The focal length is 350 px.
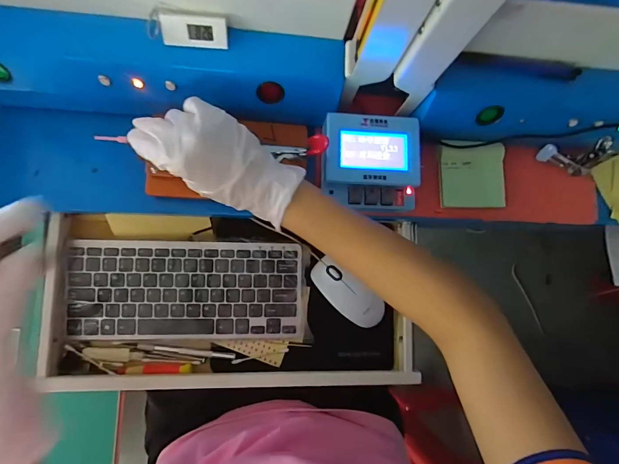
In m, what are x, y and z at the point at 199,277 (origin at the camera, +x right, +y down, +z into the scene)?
(-0.135, 0.055, 0.431)

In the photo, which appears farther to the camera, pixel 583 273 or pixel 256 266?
pixel 583 273

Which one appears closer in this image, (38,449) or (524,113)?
(38,449)

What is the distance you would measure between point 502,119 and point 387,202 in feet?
0.496

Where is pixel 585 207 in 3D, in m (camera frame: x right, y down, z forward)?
(0.324, -0.029, 0.415)

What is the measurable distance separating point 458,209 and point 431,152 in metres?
0.073

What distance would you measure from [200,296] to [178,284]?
30 millimetres

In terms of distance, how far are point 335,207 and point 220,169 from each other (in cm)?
10.3

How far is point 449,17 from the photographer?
0.247 metres

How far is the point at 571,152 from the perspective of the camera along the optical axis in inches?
15.93

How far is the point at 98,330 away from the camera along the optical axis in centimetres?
41.8

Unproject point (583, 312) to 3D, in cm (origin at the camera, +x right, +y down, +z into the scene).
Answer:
(81.5, 24.1, 105.2)

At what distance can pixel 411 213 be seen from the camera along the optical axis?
404 mm

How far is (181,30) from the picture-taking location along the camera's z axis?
312 millimetres

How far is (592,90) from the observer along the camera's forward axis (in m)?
0.356

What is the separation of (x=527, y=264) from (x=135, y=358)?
1077 mm

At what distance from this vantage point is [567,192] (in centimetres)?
40.7

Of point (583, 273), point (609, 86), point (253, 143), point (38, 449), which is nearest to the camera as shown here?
point (38, 449)

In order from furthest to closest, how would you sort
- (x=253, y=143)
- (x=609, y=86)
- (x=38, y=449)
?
(x=609, y=86)
(x=253, y=143)
(x=38, y=449)

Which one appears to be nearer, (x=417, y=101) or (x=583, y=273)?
(x=417, y=101)

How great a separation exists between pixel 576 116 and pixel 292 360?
0.423m

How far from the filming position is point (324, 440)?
36.6cm

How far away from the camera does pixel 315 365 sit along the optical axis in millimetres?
451
